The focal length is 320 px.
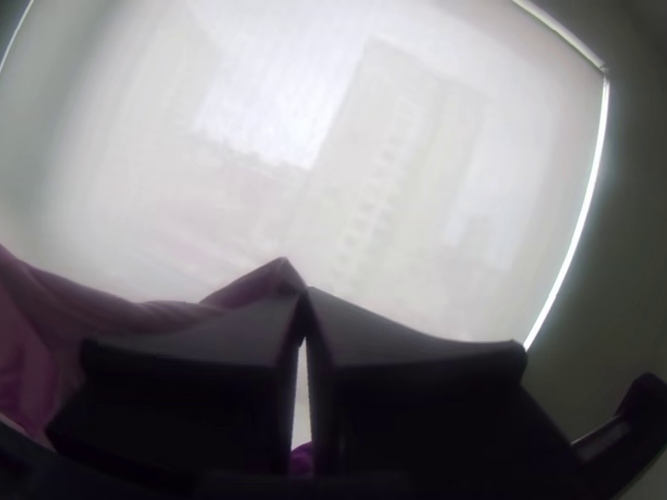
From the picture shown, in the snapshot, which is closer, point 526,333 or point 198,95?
point 198,95

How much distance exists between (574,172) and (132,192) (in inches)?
42.38

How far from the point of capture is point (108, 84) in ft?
1.779

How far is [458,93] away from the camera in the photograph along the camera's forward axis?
0.585 meters

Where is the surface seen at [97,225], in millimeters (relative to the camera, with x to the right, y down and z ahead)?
(-559, -43, 607)

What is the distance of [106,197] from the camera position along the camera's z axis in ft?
1.953

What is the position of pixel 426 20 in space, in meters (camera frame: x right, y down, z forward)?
(0.220, -0.494, 0.546)

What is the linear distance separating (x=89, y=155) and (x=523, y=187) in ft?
3.386

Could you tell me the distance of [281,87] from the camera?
0.571m

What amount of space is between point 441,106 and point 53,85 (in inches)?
39.62

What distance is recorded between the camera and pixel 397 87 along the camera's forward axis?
57.9 centimetres

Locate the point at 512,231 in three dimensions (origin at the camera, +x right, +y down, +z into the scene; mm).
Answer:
(414, -30, 651)

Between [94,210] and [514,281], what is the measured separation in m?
1.020

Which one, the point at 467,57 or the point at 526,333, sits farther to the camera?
the point at 526,333

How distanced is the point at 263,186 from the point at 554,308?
2.559 ft

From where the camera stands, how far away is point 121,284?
2.093ft

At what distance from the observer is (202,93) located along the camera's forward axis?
56.5cm

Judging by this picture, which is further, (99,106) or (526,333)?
(526,333)

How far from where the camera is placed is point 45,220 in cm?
59.4

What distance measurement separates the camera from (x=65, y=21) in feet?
1.572

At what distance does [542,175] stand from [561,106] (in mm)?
203
